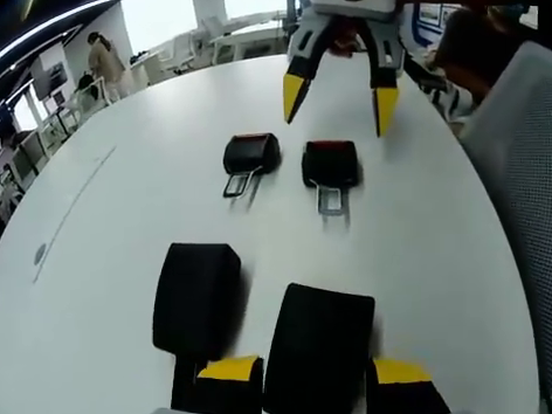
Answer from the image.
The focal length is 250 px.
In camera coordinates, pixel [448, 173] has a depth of 214 millimeters.
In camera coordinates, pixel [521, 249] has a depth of 145 millimeters.
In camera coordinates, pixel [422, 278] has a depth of 149 millimeters.
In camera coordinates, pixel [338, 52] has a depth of 244 millimeters.
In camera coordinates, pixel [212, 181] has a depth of 257 millimeters.
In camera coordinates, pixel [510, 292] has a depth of 120 millimeters.
